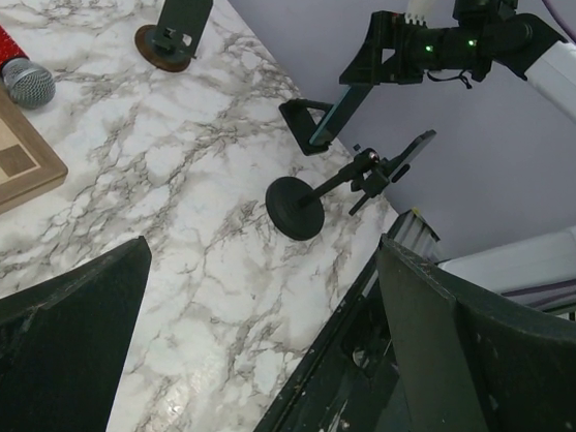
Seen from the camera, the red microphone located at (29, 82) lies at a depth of 45.2 centimeters.
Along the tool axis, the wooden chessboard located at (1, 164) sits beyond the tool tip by 21.0 centimeters.
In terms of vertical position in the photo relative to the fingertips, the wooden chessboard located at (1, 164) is further up.
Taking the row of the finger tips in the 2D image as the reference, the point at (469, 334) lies below it.
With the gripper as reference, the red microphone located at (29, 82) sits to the left.
